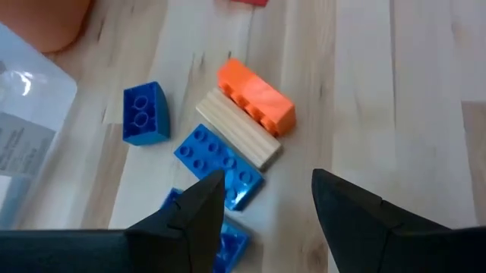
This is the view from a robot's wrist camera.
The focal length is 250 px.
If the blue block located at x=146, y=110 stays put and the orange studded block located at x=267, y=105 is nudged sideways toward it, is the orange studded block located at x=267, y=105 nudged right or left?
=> left
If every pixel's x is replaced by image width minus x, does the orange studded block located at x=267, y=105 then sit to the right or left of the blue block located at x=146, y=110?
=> left
